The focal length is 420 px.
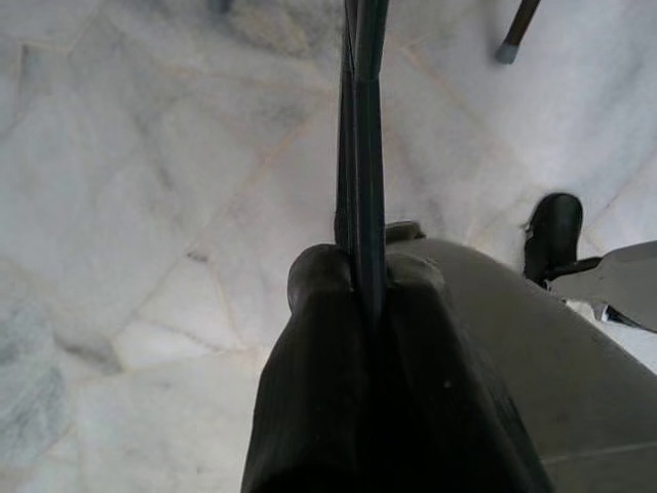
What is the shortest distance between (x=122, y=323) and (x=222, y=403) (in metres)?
0.20

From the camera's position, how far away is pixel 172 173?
616 mm

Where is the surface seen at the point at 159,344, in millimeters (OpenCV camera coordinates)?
(-277, 151, 660)

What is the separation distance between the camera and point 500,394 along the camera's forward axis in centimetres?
6.2

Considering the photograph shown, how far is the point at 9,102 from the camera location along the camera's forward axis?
611 millimetres

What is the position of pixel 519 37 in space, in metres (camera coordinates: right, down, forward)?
(0.243, -0.278, 0.540)

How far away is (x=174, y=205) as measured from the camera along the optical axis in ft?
2.04

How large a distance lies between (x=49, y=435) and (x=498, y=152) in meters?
0.85

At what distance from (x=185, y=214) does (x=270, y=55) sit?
0.26 metres

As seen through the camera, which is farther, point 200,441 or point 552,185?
point 200,441

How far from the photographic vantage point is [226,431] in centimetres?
68.1

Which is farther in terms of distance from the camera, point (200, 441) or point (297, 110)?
point (200, 441)

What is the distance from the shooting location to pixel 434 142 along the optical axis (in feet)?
1.95

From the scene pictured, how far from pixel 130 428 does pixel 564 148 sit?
80.5 centimetres

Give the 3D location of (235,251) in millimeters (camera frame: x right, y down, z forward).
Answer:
(-149, 2, 630)

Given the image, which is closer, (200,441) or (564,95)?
(564,95)

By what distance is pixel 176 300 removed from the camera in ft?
2.12

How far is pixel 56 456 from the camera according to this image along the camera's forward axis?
0.70m

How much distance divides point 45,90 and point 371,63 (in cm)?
70.9

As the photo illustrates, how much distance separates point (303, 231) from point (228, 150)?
0.16m

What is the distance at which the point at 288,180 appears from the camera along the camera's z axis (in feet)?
2.00
